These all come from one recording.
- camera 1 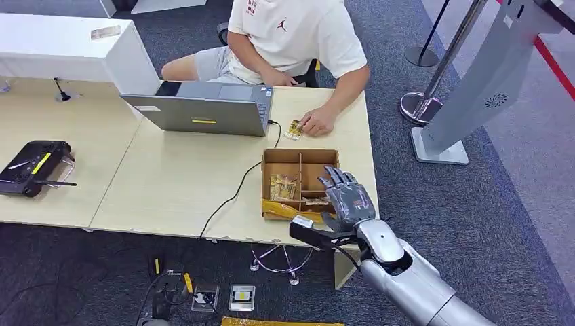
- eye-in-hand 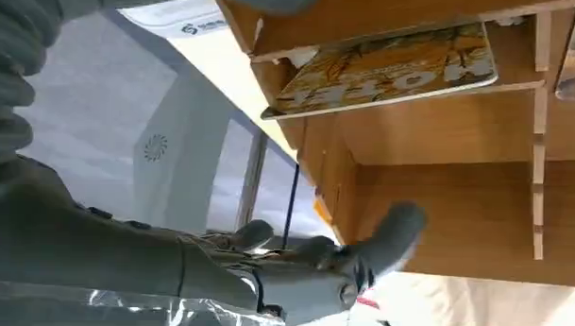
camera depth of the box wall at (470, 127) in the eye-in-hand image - 20.9 cm
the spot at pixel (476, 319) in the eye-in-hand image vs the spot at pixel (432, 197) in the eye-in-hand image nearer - The spot at pixel (432, 197) in the eye-in-hand image
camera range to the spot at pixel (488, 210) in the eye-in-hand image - 21.4 cm
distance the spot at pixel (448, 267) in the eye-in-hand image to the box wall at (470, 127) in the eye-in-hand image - 7.5 cm
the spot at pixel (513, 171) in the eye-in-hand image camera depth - 21.6 cm
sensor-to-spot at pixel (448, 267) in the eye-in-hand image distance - 21.2 cm
